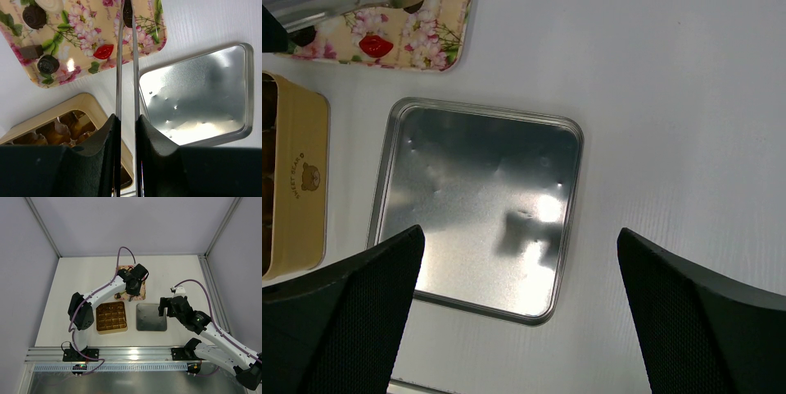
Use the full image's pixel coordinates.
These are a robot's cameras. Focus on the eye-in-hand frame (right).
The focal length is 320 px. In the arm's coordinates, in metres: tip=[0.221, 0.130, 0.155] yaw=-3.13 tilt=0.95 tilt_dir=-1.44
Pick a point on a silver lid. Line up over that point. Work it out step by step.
Silver lid: pixel (475, 205)
Where the gripper would land: (548, 227)
Offset right in the picture ≈ -0.068 m
Offset up in the picture ≈ 0.020 m
Picture right, in the arm's axes = (cos(yaw), sin(yaw)) = (cos(-3.13), sin(-3.13)) = (-1.000, -0.012)
Picture up, in the arm's axes = (-sin(yaw), cos(yaw)) = (0.012, -1.000)
Move = offset right * picture right + offset up * picture up = -0.068 * (-1.000, -0.012) + 0.020 * (0.012, -1.000) = (0.068, -0.019) m
New position = tip + move = (0.221, 0.130) + (0.068, -0.019) = (0.289, 0.111) m
Length of the move = sqrt(0.068^2 + (-0.019)^2) = 0.071 m
Lined up already (within 0.02 m)? 0.071 >= 0.02, so no
